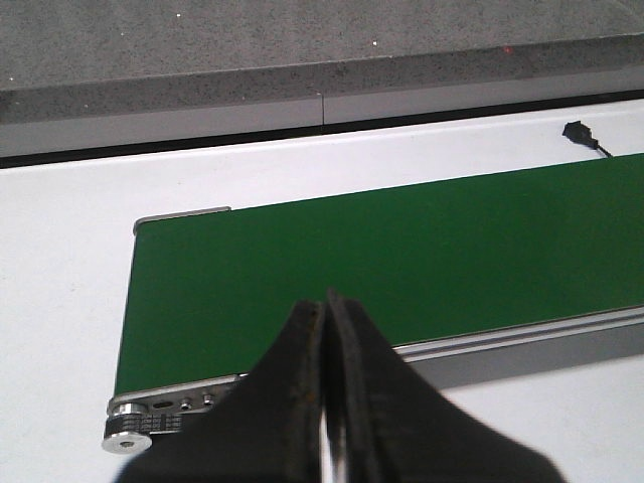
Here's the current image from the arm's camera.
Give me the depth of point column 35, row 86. 514 millimeters.
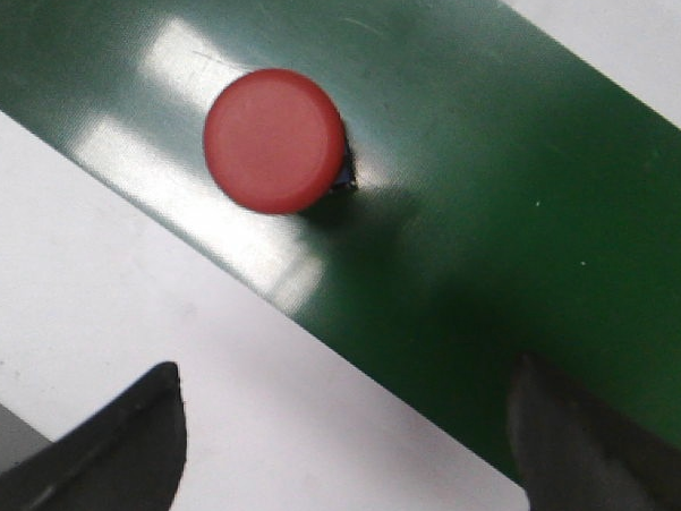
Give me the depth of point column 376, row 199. 218 millimeters.
